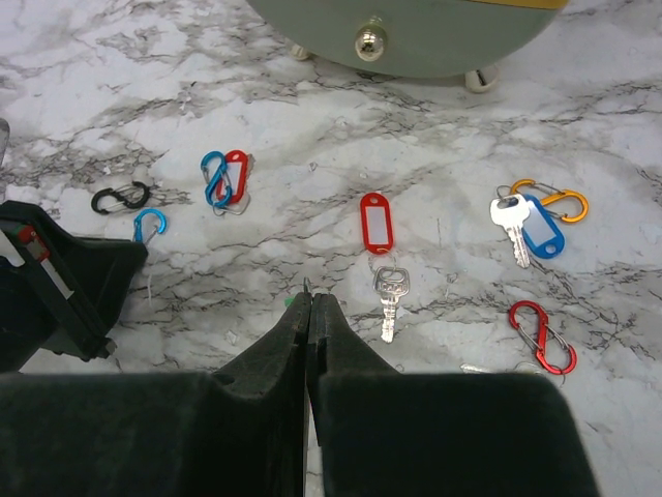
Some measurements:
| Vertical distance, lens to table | 28.5 cm. |
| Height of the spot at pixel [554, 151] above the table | 0.0 cm. |
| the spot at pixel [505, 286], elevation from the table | 0.0 cm. |
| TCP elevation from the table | 14.0 cm. |
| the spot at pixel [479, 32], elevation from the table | 7.3 cm. |
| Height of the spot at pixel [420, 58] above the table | 4.3 cm. |
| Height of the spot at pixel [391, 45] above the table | 5.2 cm. |
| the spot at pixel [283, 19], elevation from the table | 6.0 cm. |
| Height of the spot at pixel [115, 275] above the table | 3.5 cm. |
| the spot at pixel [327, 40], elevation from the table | 4.6 cm. |
